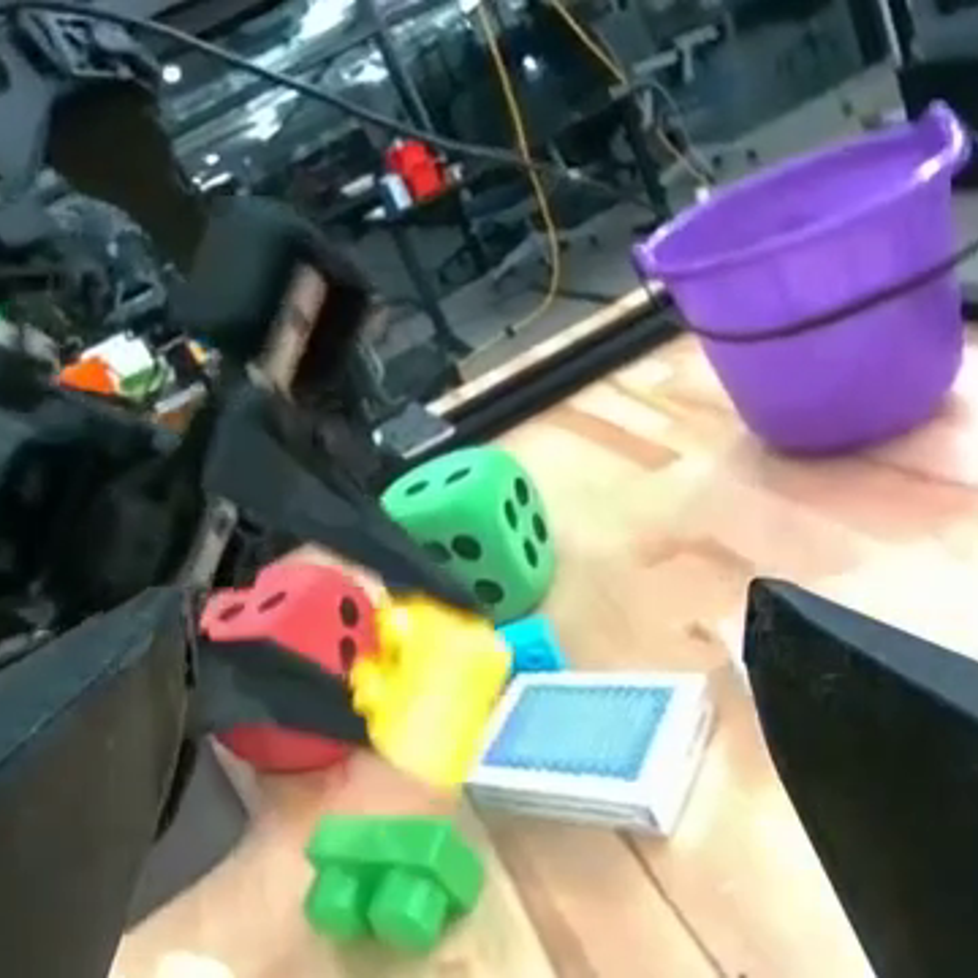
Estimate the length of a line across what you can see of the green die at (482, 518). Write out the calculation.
Actual size ≈ 9.9 cm
Opposite edges: (426, 462), (549, 585)
Size in the image = sqrt((549 - 426)^2 + (585 - 462)^2) = 174 px
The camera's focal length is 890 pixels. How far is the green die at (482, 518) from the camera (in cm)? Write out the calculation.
Depth = focal length * actual size / size in the image = 890 * 9.9 / 174 = 50.6 cm
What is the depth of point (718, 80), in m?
4.72
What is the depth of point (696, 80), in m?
4.71
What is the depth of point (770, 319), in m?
0.43
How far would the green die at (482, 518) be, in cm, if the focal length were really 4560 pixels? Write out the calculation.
Depth = focal length * actual size / size in the image = 4560 * 9.9 / 174 = 259.4 cm
